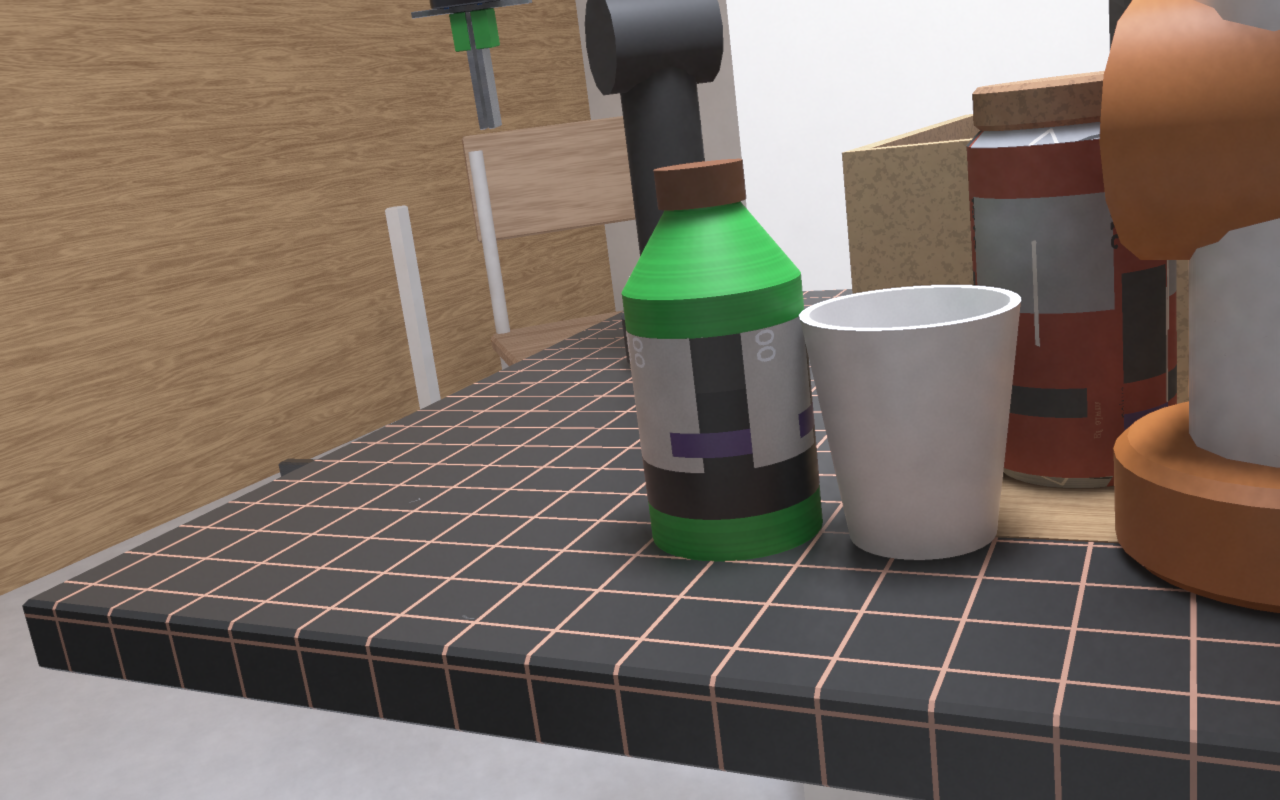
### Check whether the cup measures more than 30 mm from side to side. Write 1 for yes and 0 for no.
1

